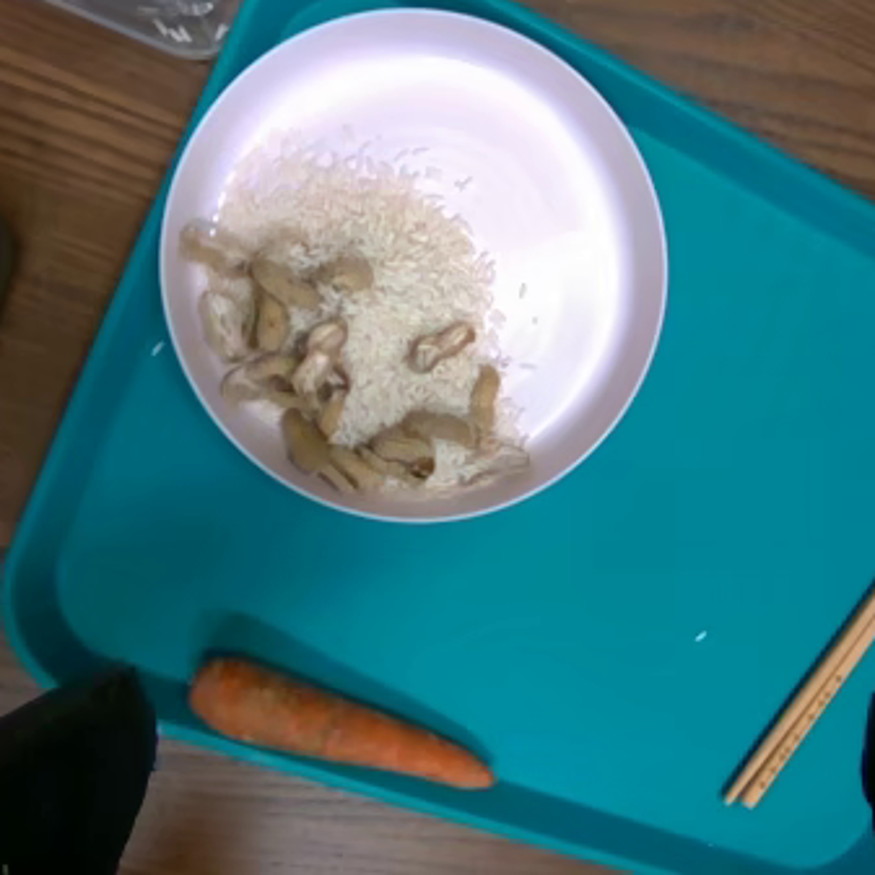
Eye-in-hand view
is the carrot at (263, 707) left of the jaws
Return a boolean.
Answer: True
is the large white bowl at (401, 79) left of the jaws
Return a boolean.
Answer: True
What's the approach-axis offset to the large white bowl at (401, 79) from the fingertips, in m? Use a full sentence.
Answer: The forward distance from the fingertips along the gripper's axis to the large white bowl at (401, 79) is 0.263 metres.
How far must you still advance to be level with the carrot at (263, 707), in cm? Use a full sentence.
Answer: The approach depth from the fingertips to the carrot at (263, 707) is about 15.6 centimetres.
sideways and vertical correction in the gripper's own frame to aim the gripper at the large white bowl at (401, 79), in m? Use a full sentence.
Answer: The sideways and vertical offset from the gripper's axis to the large white bowl at (401, 79) is 0.041 metres to the left and 0.045 metres up.
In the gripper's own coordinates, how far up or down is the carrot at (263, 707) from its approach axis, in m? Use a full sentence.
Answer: For the arm to point straight at the carrot at (263, 707), its up/down shift in the end effector's frame is 0.160 metres down.
